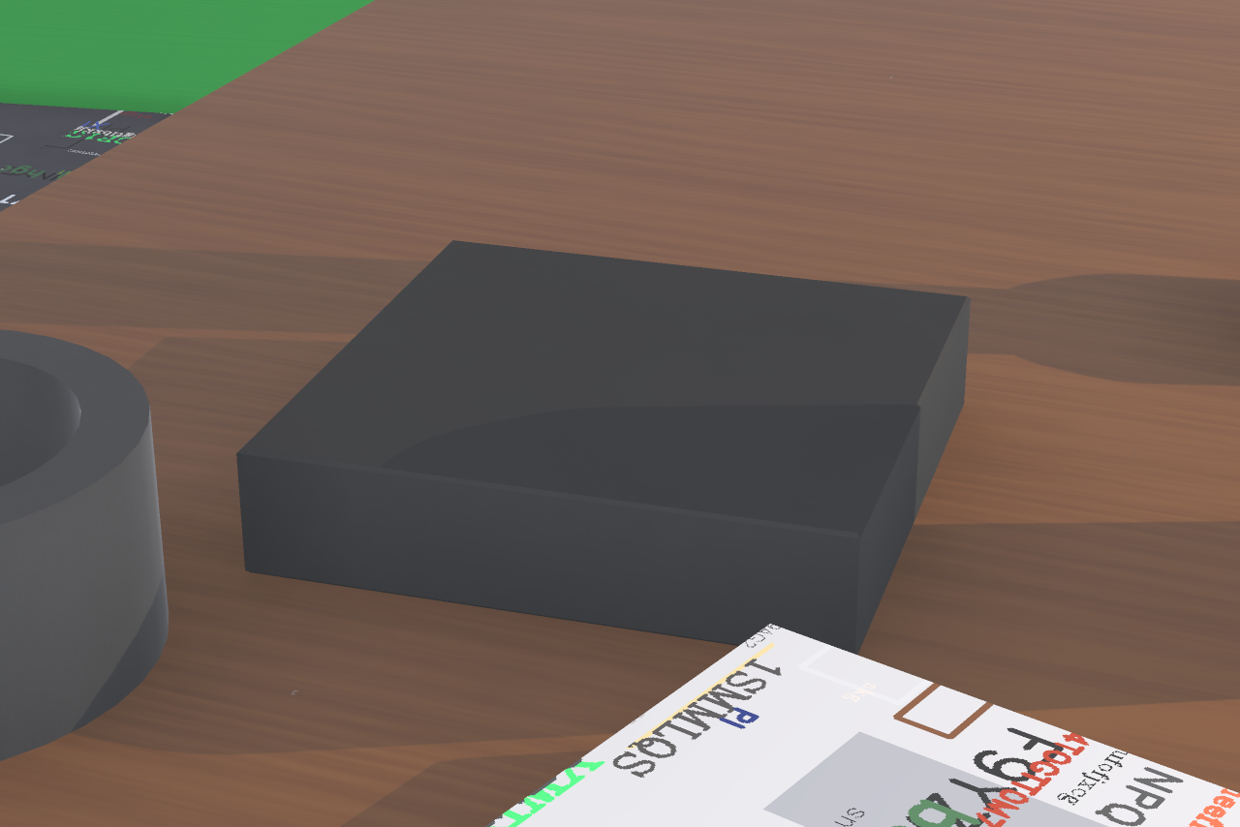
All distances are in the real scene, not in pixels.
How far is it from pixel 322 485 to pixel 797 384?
0.354 ft

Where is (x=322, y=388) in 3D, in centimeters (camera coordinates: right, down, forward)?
(-6.5, -0.5, 54.4)

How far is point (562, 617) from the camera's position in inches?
20.05

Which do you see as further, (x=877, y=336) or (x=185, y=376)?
(x=185, y=376)

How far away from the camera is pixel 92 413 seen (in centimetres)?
48.8

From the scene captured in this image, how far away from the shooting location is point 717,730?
0.424 metres

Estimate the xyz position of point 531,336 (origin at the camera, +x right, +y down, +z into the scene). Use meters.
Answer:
(-0.020, -0.018, 0.570)

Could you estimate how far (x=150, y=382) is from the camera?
618 mm

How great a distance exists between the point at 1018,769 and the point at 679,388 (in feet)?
0.510

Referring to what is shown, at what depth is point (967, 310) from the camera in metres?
0.589

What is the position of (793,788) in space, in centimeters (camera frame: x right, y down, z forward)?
(2.9, 6.2, 40.8)

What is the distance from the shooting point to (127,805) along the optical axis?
449 mm

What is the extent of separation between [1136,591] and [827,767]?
0.132 m

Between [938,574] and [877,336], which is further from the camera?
[877,336]

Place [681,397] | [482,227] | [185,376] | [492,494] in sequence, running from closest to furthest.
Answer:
[492,494] < [681,397] < [185,376] < [482,227]

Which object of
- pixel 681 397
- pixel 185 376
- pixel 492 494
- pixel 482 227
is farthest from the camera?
pixel 482 227

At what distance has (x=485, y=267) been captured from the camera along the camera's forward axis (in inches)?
23.98

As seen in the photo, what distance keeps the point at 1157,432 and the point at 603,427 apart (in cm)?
14.7

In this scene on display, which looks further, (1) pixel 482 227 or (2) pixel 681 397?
(1) pixel 482 227

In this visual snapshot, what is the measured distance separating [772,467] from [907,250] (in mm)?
207

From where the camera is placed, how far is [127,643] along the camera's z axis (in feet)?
1.576

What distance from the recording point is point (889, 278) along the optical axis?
68.1 cm

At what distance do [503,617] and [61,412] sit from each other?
0.100 metres
